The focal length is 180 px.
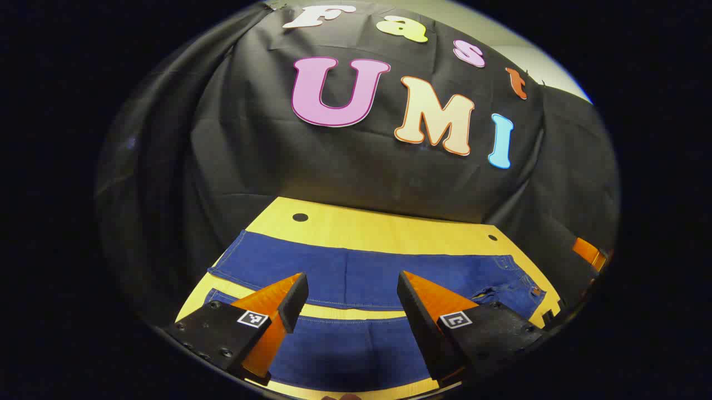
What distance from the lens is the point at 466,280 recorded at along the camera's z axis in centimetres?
37.5

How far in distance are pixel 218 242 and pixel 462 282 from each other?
3.311 ft

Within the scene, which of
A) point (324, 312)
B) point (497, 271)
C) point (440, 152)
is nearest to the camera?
point (324, 312)

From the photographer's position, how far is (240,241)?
378 millimetres

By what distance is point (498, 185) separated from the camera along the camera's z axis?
26.13 inches

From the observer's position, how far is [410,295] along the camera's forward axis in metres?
0.100

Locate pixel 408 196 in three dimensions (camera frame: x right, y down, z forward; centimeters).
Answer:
(21.0, -2.9, 68.8)

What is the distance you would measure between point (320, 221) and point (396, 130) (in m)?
0.432

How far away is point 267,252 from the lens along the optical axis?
1.222 feet

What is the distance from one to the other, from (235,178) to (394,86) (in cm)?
72.0

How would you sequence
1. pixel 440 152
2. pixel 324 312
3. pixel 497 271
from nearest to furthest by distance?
pixel 324 312
pixel 497 271
pixel 440 152

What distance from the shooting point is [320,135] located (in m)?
0.553

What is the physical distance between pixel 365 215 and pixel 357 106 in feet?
1.464

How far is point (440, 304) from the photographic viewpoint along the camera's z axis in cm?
8.1

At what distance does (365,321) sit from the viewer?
25.1 cm

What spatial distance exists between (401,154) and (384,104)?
8.41 inches

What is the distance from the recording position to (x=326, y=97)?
476mm

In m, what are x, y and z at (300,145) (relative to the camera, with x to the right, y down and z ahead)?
(-0.193, -0.230, 0.568)

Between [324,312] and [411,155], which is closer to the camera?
[324,312]

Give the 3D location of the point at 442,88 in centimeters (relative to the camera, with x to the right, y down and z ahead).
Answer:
(31.3, -47.2, 45.8)

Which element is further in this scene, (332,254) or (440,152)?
(440,152)

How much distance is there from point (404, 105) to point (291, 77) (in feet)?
1.325
